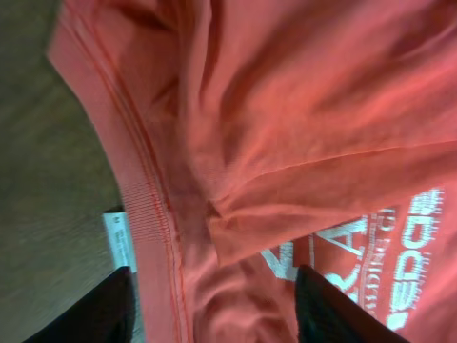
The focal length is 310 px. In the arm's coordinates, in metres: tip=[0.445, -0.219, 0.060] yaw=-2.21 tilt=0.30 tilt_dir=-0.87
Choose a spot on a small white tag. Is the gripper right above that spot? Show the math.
Small white tag: at (115, 219)
Where the gripper would land: (207, 227)
Error right in the picture ≈ -0.046 m
Error up in the picture ≈ -0.002 m
Picture right, in the arm's axes = (cos(yaw), sin(yaw)) = (cos(-2.21), sin(-2.21)) = (-0.597, -0.803)
Picture up, in the arm's axes = (-sin(yaw), cos(yaw)) = (0.803, -0.597)
Move = error right · picture right + error up · picture up = -0.046 · (-0.597, -0.803) + (-0.002) · (0.803, -0.597) = (0.026, 0.038) m
New position = tip + move = (0.445, -0.219) + (0.026, 0.038) = (0.471, -0.181) m
Length of the move = √(0.026² + 0.038²) = 0.046 m
Lined up (within 0.02 m)? 0.046 ≥ 0.02, so no
